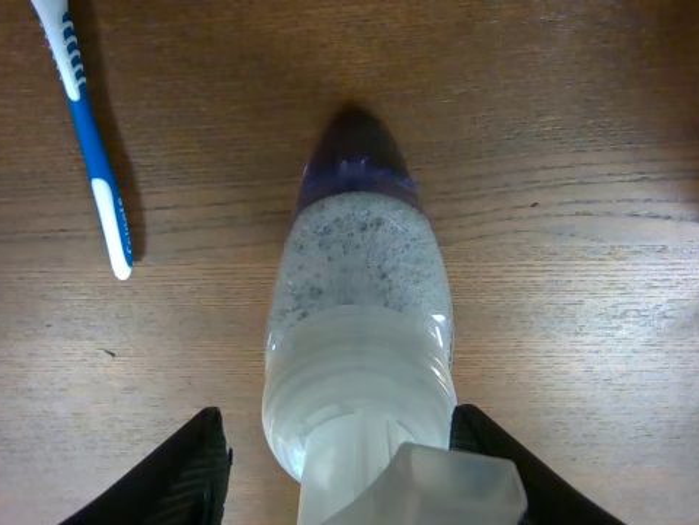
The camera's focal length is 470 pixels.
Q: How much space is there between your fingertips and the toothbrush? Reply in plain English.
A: Distance is 153 millimeters.
